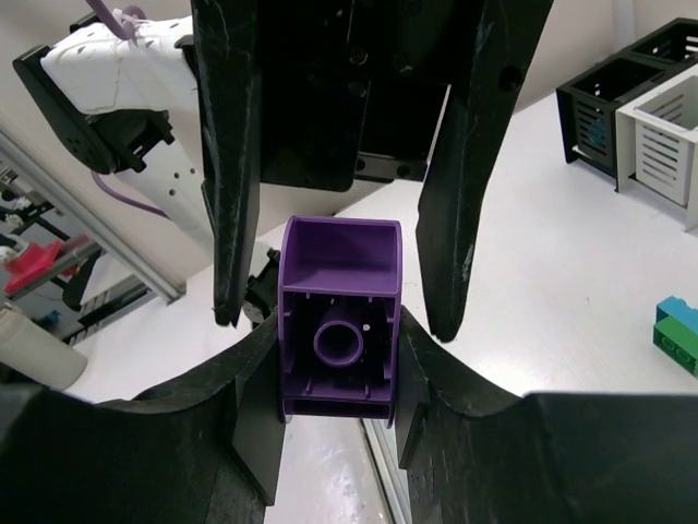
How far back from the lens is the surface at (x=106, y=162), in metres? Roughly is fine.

The surface at (x=106, y=162) lies at roughly 0.41 metres from the camera.

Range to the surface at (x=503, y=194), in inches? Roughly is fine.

From where the picture was taken, the surface at (x=503, y=194) is about 27 inches away.

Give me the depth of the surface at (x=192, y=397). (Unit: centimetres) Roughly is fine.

The surface at (x=192, y=397) has a depth from the camera of 7 centimetres.

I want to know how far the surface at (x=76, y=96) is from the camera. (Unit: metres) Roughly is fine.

Relative to the camera, the surface at (x=76, y=96) sits at a depth of 0.36 metres.

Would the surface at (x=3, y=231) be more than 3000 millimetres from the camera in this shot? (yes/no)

No

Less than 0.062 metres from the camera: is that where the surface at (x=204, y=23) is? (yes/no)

No

